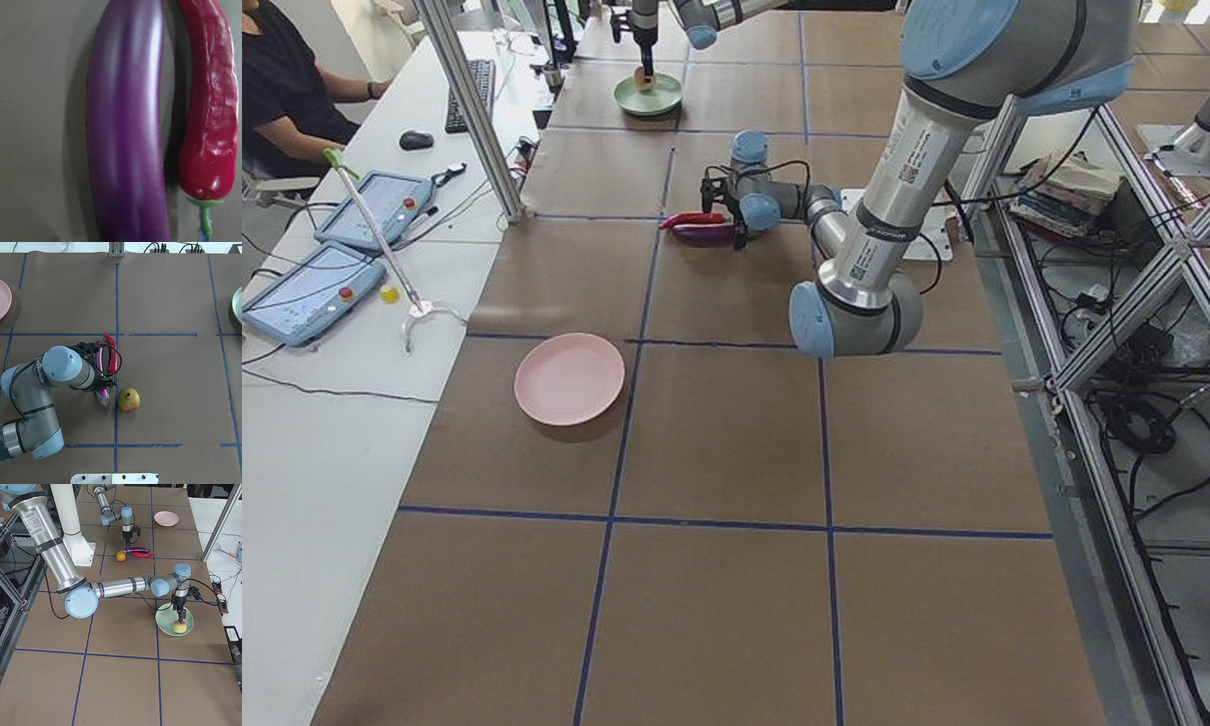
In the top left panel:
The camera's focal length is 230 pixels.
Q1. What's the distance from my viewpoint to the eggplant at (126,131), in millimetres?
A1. 125 mm

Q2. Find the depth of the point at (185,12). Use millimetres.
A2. 170 mm

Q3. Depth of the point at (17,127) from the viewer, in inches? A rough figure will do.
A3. 6 in

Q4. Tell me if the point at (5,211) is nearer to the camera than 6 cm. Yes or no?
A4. no

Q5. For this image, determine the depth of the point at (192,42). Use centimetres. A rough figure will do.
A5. 17 cm

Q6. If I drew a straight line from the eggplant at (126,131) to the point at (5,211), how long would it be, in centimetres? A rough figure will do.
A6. 9 cm

